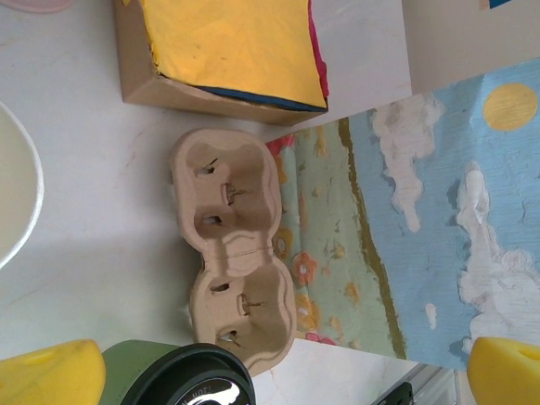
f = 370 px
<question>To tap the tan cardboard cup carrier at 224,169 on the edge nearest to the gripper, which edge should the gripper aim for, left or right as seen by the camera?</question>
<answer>right</answer>
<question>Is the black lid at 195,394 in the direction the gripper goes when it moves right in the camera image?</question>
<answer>no</answer>
